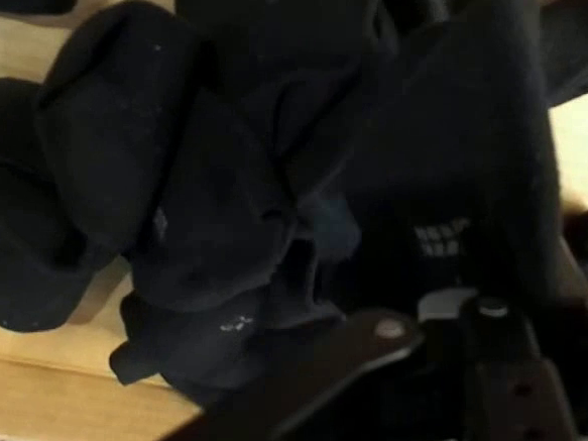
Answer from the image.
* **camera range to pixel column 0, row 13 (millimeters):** 269
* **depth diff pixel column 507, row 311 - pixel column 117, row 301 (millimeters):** -204
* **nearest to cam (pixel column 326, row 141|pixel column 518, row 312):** pixel column 518, row 312
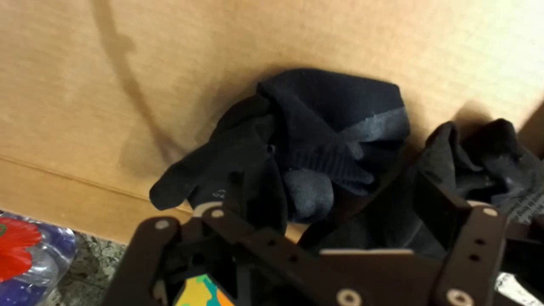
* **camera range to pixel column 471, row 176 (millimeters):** 174
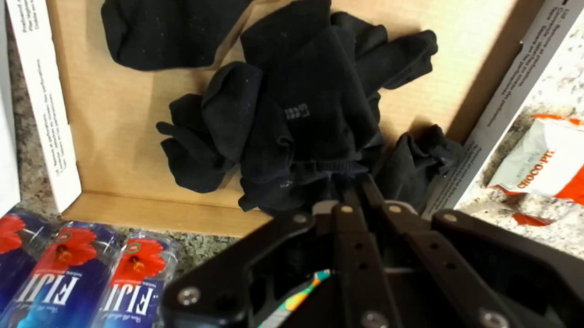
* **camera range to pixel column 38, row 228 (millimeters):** 358
